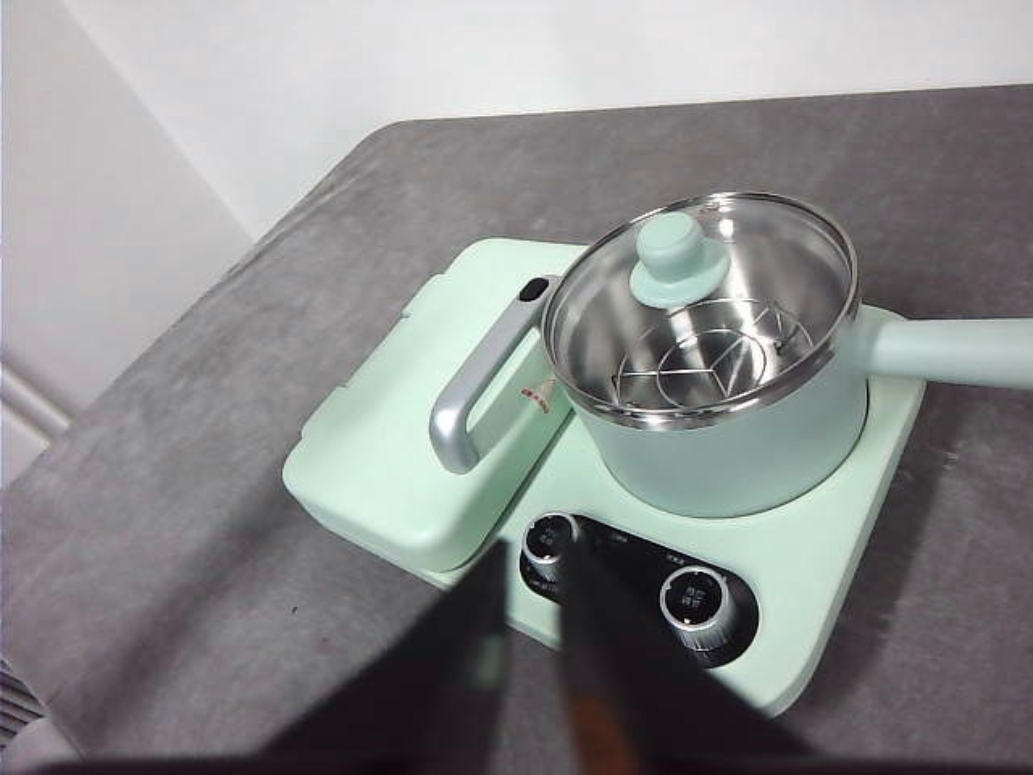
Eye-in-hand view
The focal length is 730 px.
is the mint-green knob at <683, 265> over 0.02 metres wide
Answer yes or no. Yes
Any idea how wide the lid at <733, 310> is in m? About 0.104 metres
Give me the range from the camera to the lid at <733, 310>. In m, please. About 0.412 metres
